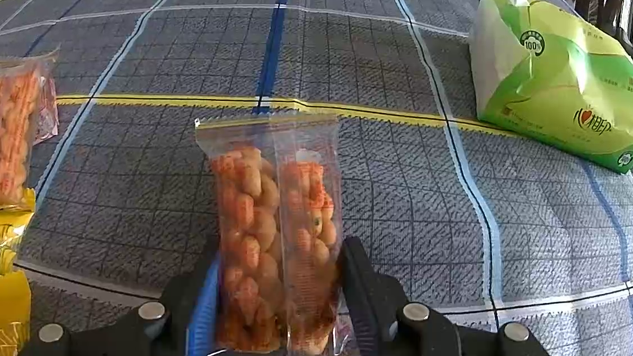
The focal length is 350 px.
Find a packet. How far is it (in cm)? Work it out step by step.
Pixel: (276, 174)
Edges: (220, 243), (339, 238)
Size in the image = √((339 − 220)² + (243 − 238)²) = 119 px
Real size ≈ 3.8 cm
Distance = focal length × real size ÷ size in the image = 350 × 3.8 ÷ 119 = 11.2 cm
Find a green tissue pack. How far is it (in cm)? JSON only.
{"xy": [552, 78], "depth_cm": 13.7}
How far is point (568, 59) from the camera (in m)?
0.13
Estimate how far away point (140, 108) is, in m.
0.18
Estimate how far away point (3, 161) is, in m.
0.12
